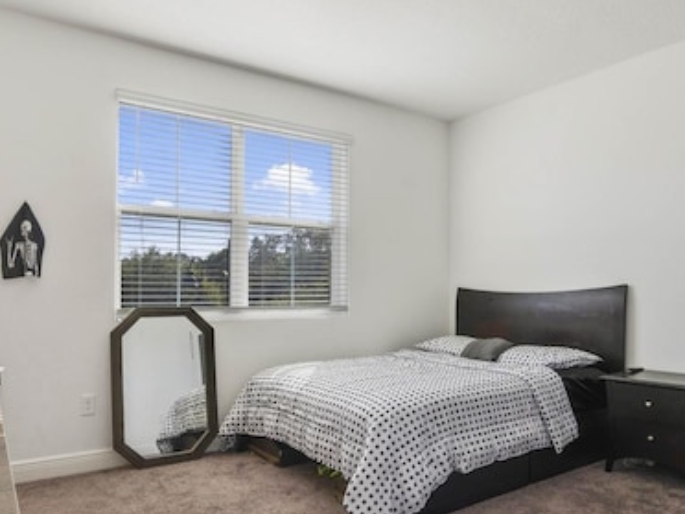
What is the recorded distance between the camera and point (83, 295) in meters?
3.30

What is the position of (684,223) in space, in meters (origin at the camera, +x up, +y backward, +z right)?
(0.20, -3.40, 2.10)

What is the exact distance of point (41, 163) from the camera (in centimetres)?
324

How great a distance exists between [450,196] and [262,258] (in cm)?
191

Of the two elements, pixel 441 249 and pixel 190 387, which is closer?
pixel 190 387

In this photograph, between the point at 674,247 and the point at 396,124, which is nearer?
the point at 674,247

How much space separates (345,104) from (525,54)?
4.58 ft

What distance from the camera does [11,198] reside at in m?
3.14

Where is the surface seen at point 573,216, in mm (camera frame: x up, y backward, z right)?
(282, -3994, 1664)

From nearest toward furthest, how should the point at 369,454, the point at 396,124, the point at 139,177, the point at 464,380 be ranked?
the point at 369,454
the point at 464,380
the point at 139,177
the point at 396,124

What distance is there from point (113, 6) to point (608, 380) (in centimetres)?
347

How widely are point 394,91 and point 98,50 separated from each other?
207 cm

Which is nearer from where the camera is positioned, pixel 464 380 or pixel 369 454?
pixel 369 454

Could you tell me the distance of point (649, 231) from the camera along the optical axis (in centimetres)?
356

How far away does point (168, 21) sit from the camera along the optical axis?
130 inches

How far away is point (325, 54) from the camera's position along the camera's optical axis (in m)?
3.70

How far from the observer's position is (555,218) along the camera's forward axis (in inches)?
162

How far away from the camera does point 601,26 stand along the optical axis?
3.31 m

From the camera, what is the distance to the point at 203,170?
12.6 ft

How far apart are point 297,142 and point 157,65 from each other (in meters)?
1.09

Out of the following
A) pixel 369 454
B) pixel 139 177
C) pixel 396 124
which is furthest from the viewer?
pixel 396 124

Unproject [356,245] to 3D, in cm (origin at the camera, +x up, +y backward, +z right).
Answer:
(8, -441, 11)

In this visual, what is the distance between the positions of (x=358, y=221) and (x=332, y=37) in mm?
1446
